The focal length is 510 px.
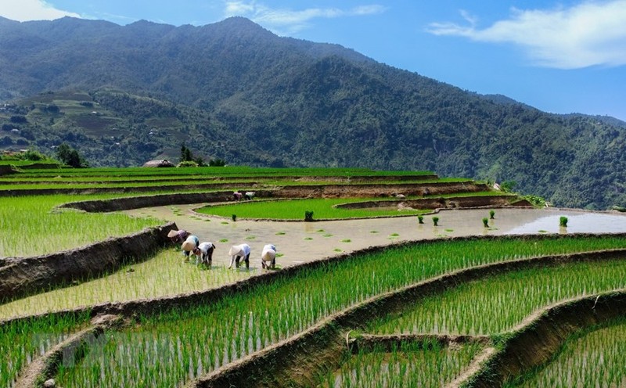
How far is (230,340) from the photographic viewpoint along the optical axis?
5988 millimetres

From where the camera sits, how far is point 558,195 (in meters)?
78.6

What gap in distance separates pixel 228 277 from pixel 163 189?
65.2ft

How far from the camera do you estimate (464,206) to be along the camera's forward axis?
1129 inches

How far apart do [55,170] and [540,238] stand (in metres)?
32.7

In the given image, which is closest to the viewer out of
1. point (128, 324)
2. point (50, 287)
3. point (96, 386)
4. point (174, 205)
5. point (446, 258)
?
point (96, 386)

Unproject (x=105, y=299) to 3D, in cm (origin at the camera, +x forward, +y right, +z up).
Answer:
(780, -317, -162)

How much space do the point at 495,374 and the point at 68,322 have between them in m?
5.27

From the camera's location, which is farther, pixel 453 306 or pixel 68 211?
pixel 68 211

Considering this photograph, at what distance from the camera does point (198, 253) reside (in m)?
10.6

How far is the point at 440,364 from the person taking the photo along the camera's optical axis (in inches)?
233

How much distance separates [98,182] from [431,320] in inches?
994

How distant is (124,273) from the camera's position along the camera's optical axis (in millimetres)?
9898

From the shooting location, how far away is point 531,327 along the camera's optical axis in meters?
7.10

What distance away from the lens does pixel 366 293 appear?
332 inches

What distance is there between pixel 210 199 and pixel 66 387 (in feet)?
74.4

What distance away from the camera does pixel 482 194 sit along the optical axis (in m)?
31.0

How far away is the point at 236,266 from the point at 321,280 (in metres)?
1.72

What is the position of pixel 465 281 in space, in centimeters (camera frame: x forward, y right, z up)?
(1008, 300, -172)

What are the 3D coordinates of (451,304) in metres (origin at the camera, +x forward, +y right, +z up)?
(8.61, 2.34, -1.86)

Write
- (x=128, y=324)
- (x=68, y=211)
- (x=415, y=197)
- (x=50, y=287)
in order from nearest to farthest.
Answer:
(x=128, y=324) → (x=50, y=287) → (x=68, y=211) → (x=415, y=197)

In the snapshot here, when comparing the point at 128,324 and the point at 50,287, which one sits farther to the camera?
the point at 50,287
